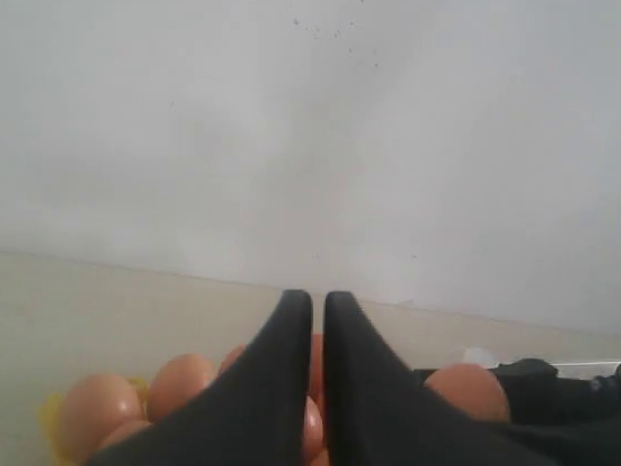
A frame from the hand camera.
Of the two, the surface at (99, 337) and the surface at (114, 225), the farther is the surface at (114, 225).
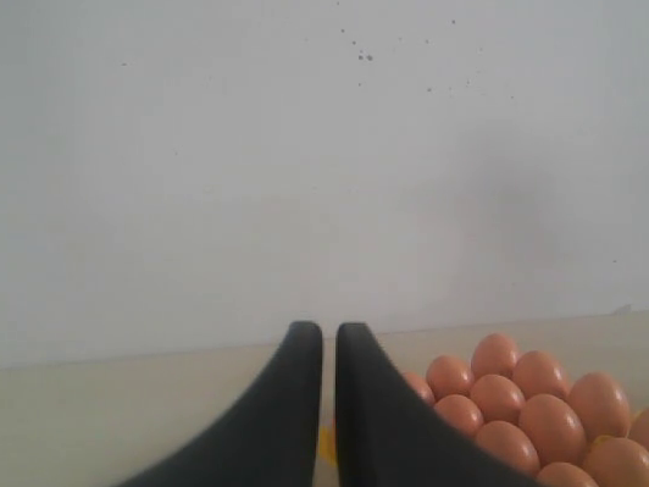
Of the two, the surface at (515, 386) and the surface at (322, 119), the farther is the surface at (322, 119).
